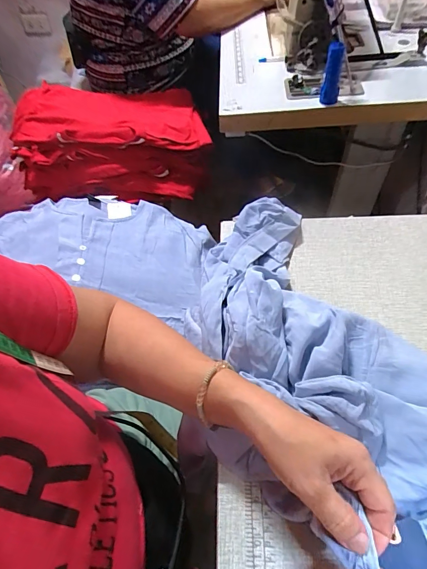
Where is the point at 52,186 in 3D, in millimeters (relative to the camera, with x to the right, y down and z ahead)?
(-418, -255, 926)

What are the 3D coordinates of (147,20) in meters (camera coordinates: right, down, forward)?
(-0.162, -0.648, 0.880)

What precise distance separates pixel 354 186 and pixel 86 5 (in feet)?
2.787

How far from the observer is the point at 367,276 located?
0.448 m

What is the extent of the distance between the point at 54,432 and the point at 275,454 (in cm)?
16.6

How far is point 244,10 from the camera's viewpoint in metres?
0.915

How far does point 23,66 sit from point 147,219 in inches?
60.20

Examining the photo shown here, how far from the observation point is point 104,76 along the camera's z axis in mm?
1064

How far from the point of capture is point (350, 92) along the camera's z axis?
0.699 metres

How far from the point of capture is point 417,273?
1.453 feet

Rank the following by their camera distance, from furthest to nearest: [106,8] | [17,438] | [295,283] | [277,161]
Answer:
1. [277,161]
2. [106,8]
3. [295,283]
4. [17,438]

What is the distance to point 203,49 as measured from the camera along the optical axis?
1.135 metres

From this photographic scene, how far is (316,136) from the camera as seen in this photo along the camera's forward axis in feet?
2.836

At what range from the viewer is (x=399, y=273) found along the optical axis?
44.5 centimetres

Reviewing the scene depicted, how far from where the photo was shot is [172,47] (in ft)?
3.433

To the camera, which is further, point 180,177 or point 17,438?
point 180,177

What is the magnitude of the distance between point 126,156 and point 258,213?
566 millimetres

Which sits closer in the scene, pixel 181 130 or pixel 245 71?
pixel 245 71

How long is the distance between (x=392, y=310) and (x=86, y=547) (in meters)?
0.380

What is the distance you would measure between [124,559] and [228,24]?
1061 millimetres

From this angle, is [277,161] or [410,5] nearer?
[410,5]

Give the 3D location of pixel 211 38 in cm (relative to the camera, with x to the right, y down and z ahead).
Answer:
(-0.8, -76.5, 111.8)

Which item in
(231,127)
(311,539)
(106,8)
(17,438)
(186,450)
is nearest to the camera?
(17,438)
